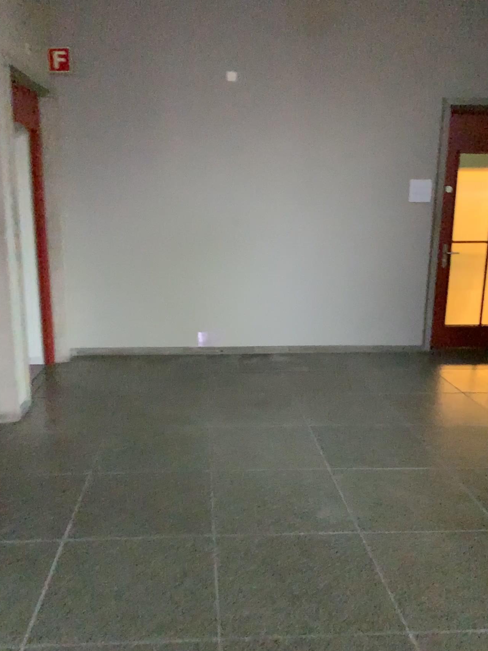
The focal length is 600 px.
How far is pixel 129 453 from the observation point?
12.0 feet

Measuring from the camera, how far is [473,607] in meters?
2.32

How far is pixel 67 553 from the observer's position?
8.59 ft

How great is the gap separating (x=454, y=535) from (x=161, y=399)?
2.45 m

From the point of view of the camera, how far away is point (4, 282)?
402 cm

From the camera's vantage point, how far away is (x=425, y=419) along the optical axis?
427cm

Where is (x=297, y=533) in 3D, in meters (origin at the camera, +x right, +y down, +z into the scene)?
(0.25, 0.97, 2.81)

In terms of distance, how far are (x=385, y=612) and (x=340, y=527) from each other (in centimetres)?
60

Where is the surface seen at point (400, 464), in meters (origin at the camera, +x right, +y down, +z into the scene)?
(0.92, 0.82, 3.55)

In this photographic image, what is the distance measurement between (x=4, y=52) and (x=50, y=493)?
9.75ft

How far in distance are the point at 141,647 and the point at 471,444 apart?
2534mm

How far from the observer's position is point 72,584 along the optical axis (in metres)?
2.41

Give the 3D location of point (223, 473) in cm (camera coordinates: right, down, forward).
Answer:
(-12, 84, 341)

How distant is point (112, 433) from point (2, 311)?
1.11 metres

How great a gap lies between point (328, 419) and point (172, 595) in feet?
6.98

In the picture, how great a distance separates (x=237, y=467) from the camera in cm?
348

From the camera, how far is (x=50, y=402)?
4486 millimetres

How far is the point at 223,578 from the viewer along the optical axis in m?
2.46
